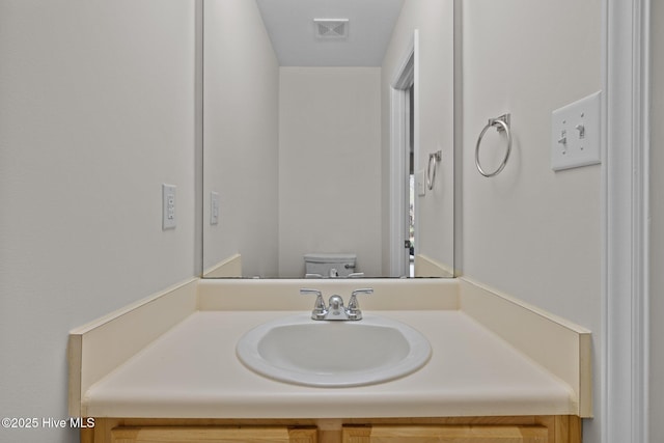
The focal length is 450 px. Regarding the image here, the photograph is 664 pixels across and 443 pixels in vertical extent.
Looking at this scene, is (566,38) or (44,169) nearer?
(44,169)

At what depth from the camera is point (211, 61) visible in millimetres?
1418

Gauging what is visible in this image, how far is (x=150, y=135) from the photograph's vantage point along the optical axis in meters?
1.04

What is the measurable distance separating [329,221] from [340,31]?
0.61 m

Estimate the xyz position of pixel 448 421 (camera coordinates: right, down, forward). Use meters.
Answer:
(0.21, 0.35, 0.79)

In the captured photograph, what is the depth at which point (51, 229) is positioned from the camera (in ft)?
2.25

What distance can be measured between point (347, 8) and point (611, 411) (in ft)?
4.22

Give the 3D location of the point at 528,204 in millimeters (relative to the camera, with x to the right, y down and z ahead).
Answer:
(412, -35, 942)

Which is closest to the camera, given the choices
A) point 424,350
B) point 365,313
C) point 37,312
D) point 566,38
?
point 37,312

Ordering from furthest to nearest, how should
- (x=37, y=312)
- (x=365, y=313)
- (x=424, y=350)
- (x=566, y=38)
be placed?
(x=365, y=313) → (x=424, y=350) → (x=566, y=38) → (x=37, y=312)

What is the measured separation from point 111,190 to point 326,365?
0.68 m

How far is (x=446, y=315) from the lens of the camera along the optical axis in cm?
132

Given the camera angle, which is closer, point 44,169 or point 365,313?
point 44,169

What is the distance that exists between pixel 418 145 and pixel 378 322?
61 cm

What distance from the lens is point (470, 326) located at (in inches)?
47.2

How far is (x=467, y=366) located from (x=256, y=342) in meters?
0.46

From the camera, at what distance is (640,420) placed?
66cm

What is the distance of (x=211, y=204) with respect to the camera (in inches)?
55.5

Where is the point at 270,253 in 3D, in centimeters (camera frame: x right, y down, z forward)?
(-20, 10, 142)

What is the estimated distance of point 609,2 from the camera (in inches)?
26.5

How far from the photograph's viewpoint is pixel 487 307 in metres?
1.16

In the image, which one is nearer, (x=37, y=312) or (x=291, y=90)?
(x=37, y=312)

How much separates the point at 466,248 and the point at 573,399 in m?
0.62
